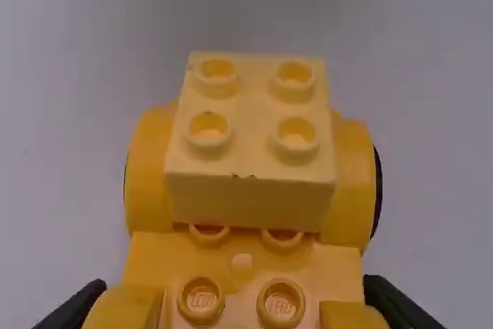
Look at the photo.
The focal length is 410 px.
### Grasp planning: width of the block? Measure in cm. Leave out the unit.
3.1

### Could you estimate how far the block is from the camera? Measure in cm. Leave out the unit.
7.7

